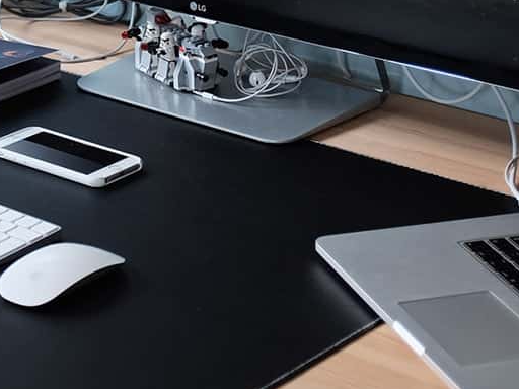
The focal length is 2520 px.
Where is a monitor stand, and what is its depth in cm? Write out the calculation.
Pixel: (244, 117)
Edges: (80, 87), (379, 105)
Apparent size = √((379 - 80)² + (105 - 87)²) = 300 px
Actual size ≈ 28.6 cm
Depth = focal length × actual size / apparent size = 2520 × 28.6 / 300 = 240.2 cm
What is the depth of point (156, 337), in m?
1.988
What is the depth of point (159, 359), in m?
1.960
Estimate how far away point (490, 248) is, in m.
2.051
